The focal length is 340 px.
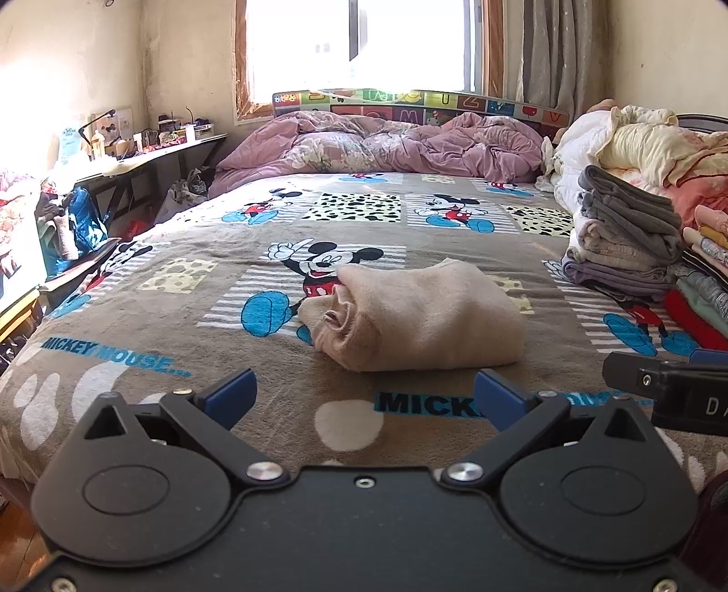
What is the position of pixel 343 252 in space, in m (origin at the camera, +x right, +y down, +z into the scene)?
(-0.045, -0.085, 0.697)

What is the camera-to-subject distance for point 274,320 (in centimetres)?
48.9

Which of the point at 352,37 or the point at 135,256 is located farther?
the point at 352,37

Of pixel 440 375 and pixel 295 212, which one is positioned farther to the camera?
pixel 295 212

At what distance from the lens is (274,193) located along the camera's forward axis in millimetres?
1172

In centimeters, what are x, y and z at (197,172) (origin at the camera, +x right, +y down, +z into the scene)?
(-96.5, -69.0, 168.8)

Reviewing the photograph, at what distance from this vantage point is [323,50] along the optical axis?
1.604 meters

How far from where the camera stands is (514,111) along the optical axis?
157.7 centimetres

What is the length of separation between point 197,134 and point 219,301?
5.291 ft

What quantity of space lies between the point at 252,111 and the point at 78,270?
1367mm

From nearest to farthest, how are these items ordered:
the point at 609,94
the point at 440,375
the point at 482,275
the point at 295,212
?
the point at 440,375, the point at 482,275, the point at 295,212, the point at 609,94

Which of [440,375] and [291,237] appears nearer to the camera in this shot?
[440,375]

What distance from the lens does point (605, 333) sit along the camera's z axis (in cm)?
45.0

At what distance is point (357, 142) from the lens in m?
1.533

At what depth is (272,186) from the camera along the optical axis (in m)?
1.254

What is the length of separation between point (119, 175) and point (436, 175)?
1381 mm

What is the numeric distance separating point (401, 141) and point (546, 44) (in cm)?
108.8

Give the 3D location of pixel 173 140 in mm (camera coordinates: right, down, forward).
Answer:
(-1071, -849, 1527)

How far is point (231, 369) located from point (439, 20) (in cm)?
208.2

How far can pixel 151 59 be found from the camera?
153.9cm

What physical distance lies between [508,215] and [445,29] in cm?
140.9

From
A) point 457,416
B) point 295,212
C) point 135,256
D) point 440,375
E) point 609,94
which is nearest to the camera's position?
point 457,416

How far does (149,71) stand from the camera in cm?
158.3
